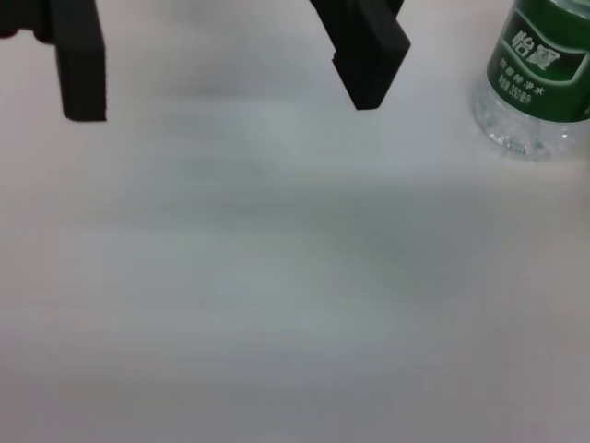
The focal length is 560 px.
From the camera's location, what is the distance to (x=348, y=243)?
0.25 meters

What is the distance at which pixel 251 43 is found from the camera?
327 mm

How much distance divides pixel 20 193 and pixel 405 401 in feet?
0.61

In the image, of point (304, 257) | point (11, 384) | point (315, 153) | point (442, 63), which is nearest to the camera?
point (11, 384)

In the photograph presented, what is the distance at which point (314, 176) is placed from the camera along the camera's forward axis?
0.890ft

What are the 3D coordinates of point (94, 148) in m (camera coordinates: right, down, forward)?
(-0.100, -0.036, 0.271)

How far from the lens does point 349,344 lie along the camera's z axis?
221mm

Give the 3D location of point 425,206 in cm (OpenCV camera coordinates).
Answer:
(5.9, -0.8, 26.5)

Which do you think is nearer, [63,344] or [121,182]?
[63,344]

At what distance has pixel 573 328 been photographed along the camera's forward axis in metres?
0.23

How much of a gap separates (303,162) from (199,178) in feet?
0.17

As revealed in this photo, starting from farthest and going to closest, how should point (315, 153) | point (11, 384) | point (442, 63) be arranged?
point (442, 63)
point (315, 153)
point (11, 384)

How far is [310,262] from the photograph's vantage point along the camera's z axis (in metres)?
0.24

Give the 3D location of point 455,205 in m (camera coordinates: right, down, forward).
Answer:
(0.074, -0.008, 0.267)

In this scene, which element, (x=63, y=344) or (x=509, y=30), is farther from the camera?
(x=509, y=30)

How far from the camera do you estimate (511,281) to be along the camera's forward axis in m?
0.24

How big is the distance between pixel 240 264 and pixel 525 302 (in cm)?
12.2

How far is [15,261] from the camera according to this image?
232mm

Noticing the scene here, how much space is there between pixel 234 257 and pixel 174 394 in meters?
0.06

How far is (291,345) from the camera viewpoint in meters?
0.22

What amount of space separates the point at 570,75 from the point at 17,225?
24.6 centimetres

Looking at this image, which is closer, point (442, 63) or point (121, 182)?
point (121, 182)

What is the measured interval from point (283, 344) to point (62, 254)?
10.1 centimetres
